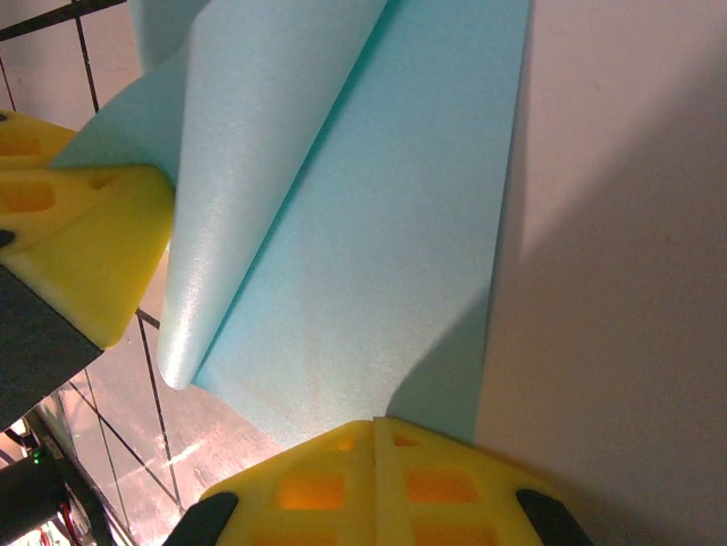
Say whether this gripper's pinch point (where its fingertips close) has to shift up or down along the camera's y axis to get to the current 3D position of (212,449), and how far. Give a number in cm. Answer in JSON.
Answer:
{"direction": "down", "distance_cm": 2.7}

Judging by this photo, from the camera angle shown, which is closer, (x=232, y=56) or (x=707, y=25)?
(x=707, y=25)

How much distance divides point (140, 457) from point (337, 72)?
23.5 centimetres

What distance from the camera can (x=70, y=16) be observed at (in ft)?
0.448

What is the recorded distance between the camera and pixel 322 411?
0.106m

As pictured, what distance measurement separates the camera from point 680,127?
0.046 m

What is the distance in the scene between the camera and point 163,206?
104 mm

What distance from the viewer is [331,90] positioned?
70 mm

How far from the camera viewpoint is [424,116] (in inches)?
2.59

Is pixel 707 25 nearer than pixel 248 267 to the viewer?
Yes

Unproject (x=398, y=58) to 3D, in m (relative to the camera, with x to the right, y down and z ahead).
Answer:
(0.005, -0.032, 0.066)

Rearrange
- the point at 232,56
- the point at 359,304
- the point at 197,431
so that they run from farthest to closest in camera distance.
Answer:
the point at 197,431, the point at 359,304, the point at 232,56

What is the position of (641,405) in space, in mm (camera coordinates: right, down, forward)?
(36, 16, 57)

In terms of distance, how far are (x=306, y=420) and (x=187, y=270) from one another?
4.6 cm

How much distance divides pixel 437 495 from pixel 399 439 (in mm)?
12

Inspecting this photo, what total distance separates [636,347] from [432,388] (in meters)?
0.035

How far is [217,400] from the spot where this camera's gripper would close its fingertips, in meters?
0.072

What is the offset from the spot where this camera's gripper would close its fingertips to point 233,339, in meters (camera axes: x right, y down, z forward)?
(-0.038, -0.017, 0.031)

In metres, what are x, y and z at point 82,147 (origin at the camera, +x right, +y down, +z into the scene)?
(-0.061, -0.028, 0.097)

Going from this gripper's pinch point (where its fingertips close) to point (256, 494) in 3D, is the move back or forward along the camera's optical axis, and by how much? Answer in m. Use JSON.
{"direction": "back", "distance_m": 0.029}

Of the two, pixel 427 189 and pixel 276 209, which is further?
pixel 276 209

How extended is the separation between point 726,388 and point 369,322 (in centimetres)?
5.4

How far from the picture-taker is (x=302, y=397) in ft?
0.360

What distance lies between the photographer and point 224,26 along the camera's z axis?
0.062m

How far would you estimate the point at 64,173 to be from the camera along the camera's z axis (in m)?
0.094

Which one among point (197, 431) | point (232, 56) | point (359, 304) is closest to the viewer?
point (232, 56)

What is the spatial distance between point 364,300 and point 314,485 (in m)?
0.033
